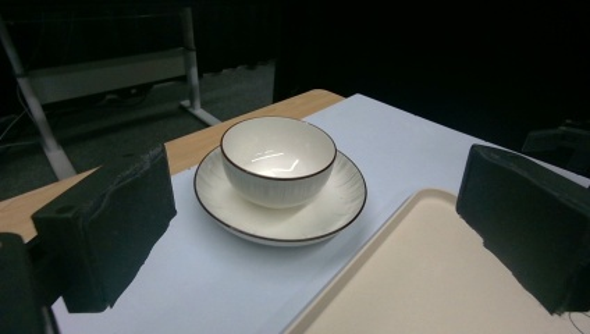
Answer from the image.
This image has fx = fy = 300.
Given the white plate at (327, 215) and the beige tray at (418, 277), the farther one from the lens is the white plate.
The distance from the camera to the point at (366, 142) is 46.5 cm.
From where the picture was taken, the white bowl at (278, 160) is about 36.4 cm away.
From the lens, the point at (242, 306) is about 23.4 cm away.
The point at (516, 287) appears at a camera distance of 27.1 cm.
